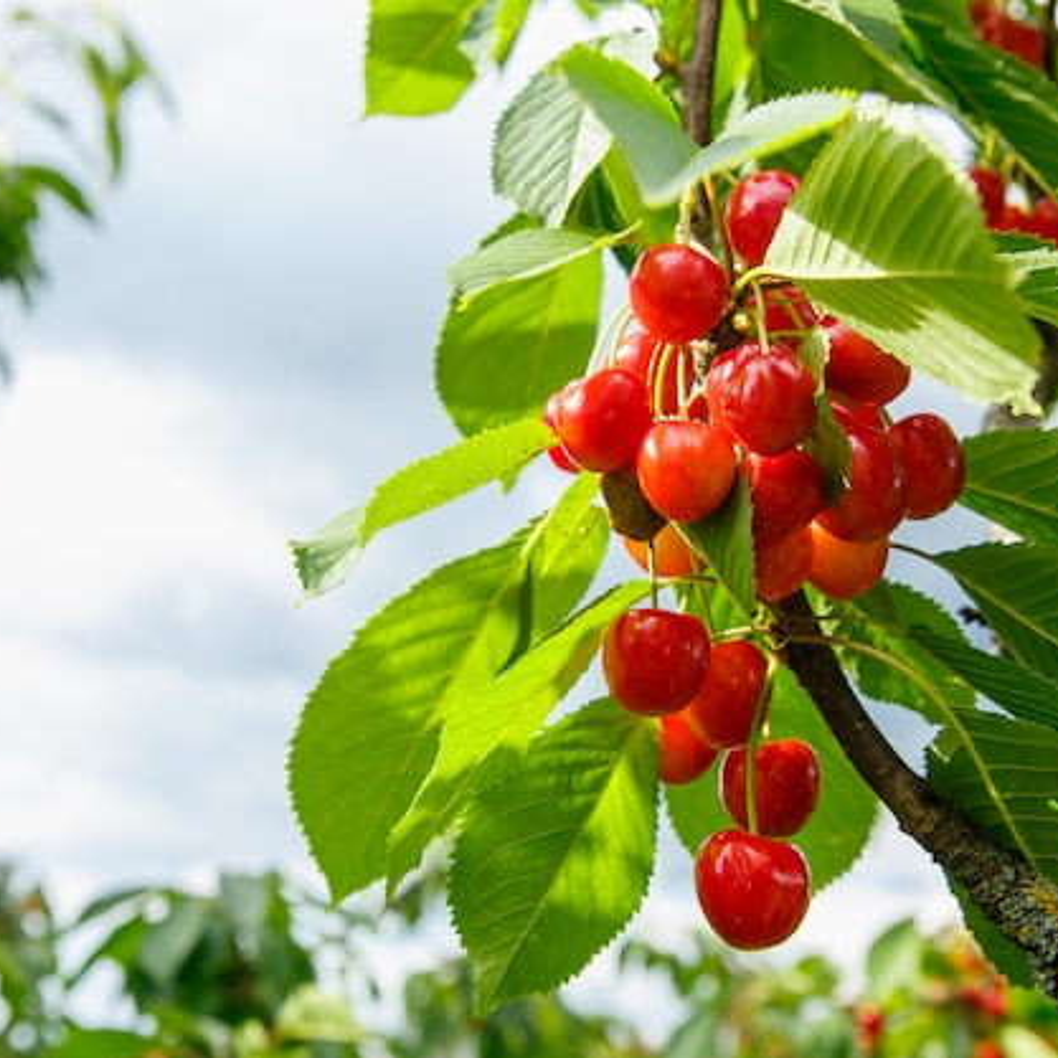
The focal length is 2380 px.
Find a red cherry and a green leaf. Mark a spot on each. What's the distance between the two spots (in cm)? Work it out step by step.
Red cherry: at (752, 889), depth ≈ 46.1 cm
Green leaf: at (508, 696), depth ≈ 46.7 cm
Gap across the image ≈ 6.0 cm
Depth gap = 46.7 - 46.1 = 0.6 cm
Distance = sqrt(gap across the image^2 + depth gap^2) = sqrt(6.0^2 + 0.6^2) = 6.0 cm
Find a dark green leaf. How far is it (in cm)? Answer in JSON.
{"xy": [556, 853], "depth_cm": 48.6}
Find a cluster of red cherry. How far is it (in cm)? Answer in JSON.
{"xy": [803, 521], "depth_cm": 43.4}
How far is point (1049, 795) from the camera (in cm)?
44.2
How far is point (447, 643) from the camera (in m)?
0.504
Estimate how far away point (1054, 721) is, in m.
0.450
